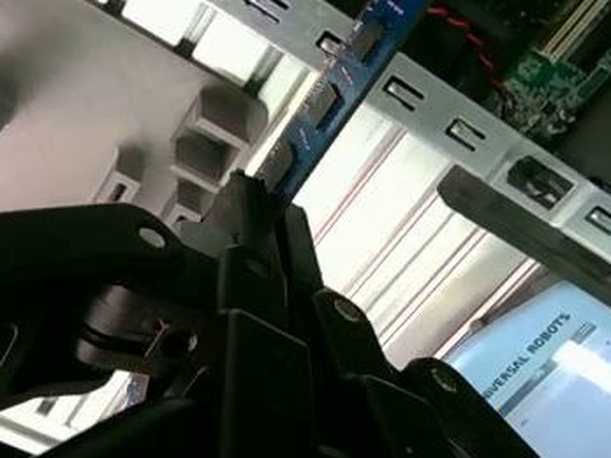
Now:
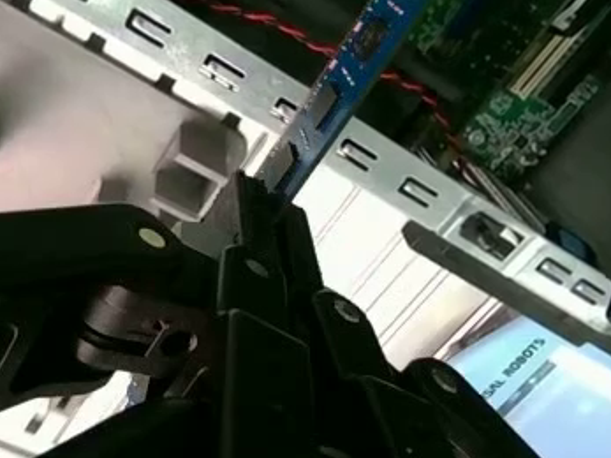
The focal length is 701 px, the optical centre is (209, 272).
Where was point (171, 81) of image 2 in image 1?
[192, 45]
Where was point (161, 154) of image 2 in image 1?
[180, 121]
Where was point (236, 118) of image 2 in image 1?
[258, 84]
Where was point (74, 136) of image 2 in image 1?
[92, 103]
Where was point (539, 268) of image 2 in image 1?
[588, 218]
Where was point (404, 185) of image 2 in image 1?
[451, 127]
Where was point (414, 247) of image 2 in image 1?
[450, 204]
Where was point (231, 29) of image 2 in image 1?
out of view
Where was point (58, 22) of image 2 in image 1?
out of view
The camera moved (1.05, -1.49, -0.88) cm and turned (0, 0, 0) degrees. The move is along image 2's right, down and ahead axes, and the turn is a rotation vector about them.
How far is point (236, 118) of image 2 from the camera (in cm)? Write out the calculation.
In image 1: (258, 84)
Lens distortion: small
With the camera's turn undone = (258, 84) rotated by (0, 0, 0) degrees = (258, 84)
Disparity in y = 84 - 118 = -34 px
Pixels from centre = 84 - 272 = -188 px
Depth = (focal length * move down - pixels from centre * move ahead) / disparity = (701 * (-1.49) - (-188) * (-0.88)) / (-34) = (-1044.49 - 165.44) / (-34) = -1209.93 / (-34) = 35.6 cm
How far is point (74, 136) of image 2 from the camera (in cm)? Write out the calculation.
In image 1: (92, 103)
Lens distortion: small
With the camera's turn undone = (92, 103) rotated by (0, 0, 0) degrees = (92, 103)
Disparity in y = 103 - 136 = -33 px
Pixels from centre = 103 - 272 = -169 px
Depth = (focal length * move down - pixels from centre * move ahead) / disparity = (701 * (-1.49) - (-169) * (-0.88)) / (-33) = (-1044.49 - 148.72) / (-33) = -1193.21 / (-33) = 36.2 cm
